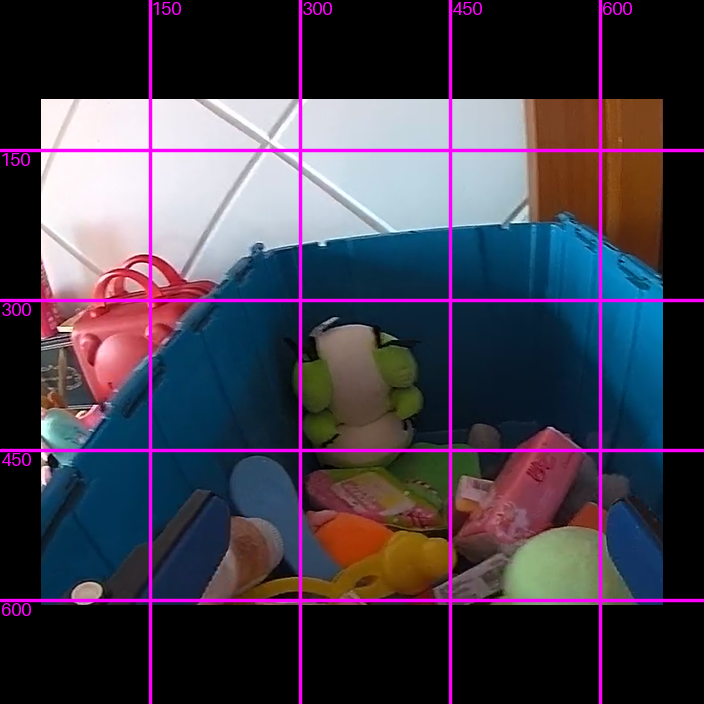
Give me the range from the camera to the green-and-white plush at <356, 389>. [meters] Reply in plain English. Close to 0.527 meters.
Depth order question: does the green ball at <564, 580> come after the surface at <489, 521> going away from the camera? no
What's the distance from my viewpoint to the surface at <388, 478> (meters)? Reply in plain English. 0.520 meters, roughly.
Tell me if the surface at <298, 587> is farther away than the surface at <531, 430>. no
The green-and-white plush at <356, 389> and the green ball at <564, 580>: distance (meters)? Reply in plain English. I get 0.374 meters.
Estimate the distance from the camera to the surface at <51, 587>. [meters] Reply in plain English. I'd say 0.157 meters.
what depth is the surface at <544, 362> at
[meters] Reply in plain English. That's 0.565 meters.
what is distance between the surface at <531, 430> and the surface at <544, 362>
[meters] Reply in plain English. It's about 0.099 meters.
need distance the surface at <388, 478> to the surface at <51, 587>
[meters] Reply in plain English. Best guess: 0.410 meters.
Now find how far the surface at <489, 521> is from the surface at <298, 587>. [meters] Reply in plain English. About 0.150 meters, straight-line.
